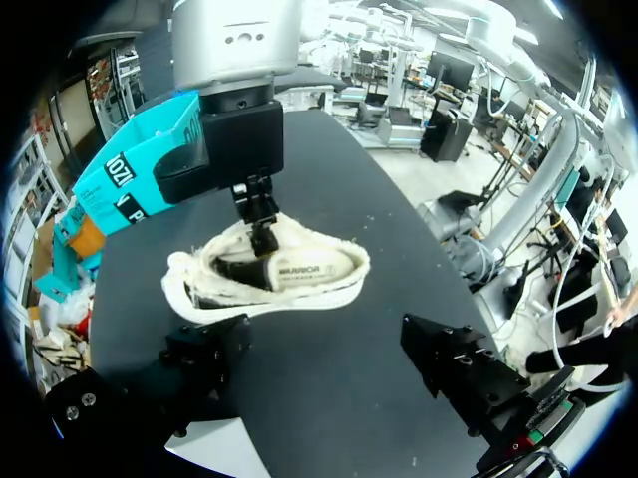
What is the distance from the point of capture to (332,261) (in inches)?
10.63

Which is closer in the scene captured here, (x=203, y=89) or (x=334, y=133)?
(x=203, y=89)

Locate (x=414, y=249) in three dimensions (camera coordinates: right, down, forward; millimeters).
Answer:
(144, 7, 323)

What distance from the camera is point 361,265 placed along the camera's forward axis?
249mm

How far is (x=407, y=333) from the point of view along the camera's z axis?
0.095 m

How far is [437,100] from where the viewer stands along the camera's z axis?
59.94 inches

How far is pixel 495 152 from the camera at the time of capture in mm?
2594

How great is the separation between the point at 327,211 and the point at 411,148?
6.812 ft

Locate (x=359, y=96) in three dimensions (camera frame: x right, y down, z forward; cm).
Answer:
(49.8, -220.4, 251.6)

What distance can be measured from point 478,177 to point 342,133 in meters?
2.270

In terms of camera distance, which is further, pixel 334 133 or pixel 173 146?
pixel 334 133

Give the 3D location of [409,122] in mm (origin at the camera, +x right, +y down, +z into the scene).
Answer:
(816, -1195, 1691)

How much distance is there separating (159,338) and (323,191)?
0.372 metres

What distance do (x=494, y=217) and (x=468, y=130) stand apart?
0.963 metres

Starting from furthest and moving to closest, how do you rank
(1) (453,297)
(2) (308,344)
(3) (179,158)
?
(1) (453,297) → (2) (308,344) → (3) (179,158)

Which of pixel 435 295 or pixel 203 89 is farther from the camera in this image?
pixel 435 295

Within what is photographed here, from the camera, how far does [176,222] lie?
1.064 feet

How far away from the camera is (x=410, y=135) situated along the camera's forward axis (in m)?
1.778

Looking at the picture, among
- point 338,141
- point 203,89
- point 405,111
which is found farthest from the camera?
point 405,111

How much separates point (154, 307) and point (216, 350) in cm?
27.7

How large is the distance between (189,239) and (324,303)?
0.251m

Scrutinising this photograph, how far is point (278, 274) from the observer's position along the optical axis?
259 millimetres

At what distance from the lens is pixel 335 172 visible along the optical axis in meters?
0.423
